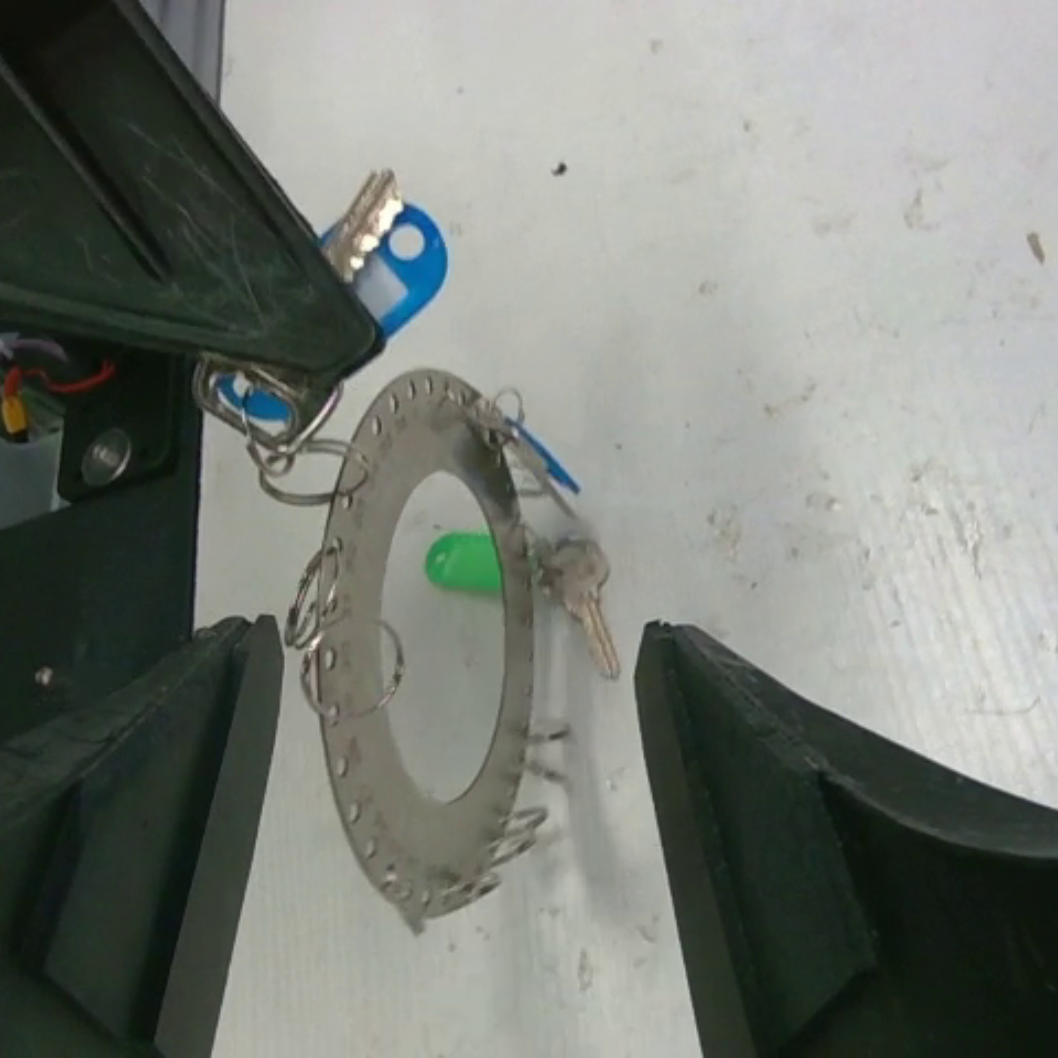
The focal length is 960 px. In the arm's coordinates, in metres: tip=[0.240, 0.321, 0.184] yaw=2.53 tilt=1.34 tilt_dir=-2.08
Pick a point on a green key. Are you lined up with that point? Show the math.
Green key: at (463, 563)
Going straight down, the gripper lands at: (697, 813)
Error right in the image ≈ -0.070 m
Error up in the image ≈ 0.088 m
Image right, in the arm's axes = (cos(yaw), sin(yaw)) = (cos(2.53), sin(2.53)) = (-0.819, 0.574)
Image up, in the arm's axes = (-sin(yaw), cos(yaw)) = (-0.574, -0.819)
Move = error right × image right + error up × image up = -0.070 × (-0.819, 0.574) + 0.088 × (-0.574, -0.819) = (0.007, -0.112) m
New position = tip + move = (0.240, 0.321) + (0.007, -0.112) = (0.247, 0.209) m
Distance to move = √(0.007² + (-0.112)²) = 0.112 m
Lined up (within 0.02 m)? 0.112 ≥ 0.02, so no
